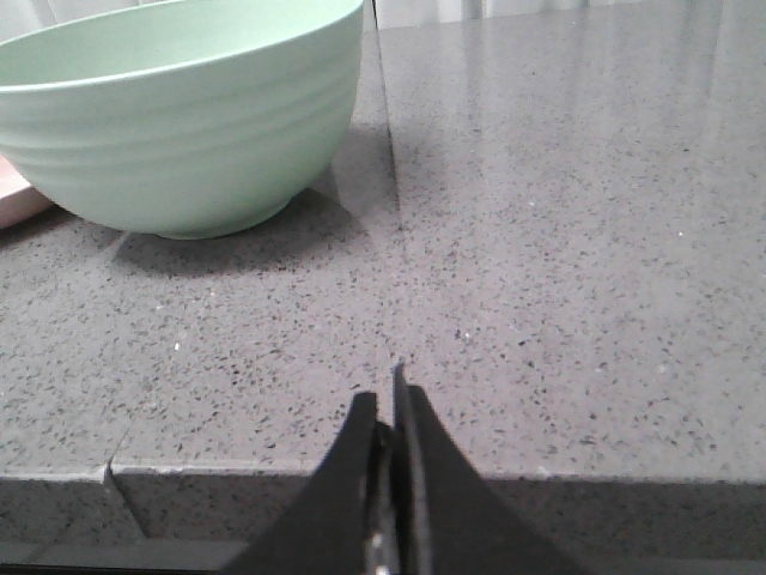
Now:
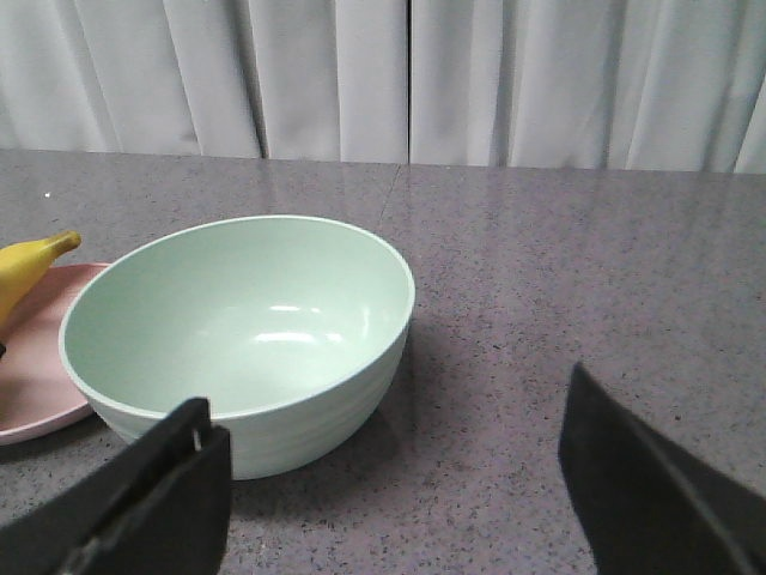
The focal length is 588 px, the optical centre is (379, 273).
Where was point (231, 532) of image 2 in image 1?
[176, 288]
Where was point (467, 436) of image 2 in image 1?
[446, 192]
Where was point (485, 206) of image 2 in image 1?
[459, 45]
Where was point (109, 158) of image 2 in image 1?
hidden
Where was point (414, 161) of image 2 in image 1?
[382, 27]
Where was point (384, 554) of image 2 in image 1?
[353, 283]
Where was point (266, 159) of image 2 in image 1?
hidden
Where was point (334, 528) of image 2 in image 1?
[295, 272]
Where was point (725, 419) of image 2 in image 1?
[741, 144]
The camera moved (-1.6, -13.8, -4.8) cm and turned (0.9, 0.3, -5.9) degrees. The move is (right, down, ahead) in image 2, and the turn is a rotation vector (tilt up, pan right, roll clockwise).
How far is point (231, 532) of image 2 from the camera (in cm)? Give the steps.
Same point in image 1: (176, 288)
Lens distortion: small
With the camera's turn undone = (176, 288) rotated by (-0.9, -0.3, 5.9) degrees = (172, 276)
Parallax in y = 276 - 532 = -256 px
Pixels from centre = 276 - 273 = 3 px
Depth = (focal length · move down - pixels from centre · move ahead) / parallax = (588 · (-13.8) - 3 · (-4.8)) / (-256) = (-8114.4 - (-14.4)) / (-256) = -8100 / (-256) = 31.6 cm
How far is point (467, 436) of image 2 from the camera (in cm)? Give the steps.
Same point in image 1: (446, 192)
Lens distortion: small
With the camera's turn undone = (446, 192) rotated by (-0.9, -0.3, 5.9) degrees = (450, 209)
Parallax in y = 209 - 436 = -227 px
Pixels from centre = 209 - 273 = -64 px
Depth = (focal length · move down - pixels from centre · move ahead) / parallax = (588 · (-13.8) - (-64) · (-4.8)) / (-227) = (-8114.4 - 307.2) / (-227) = -8421.6 / (-227) = 37.1 cm
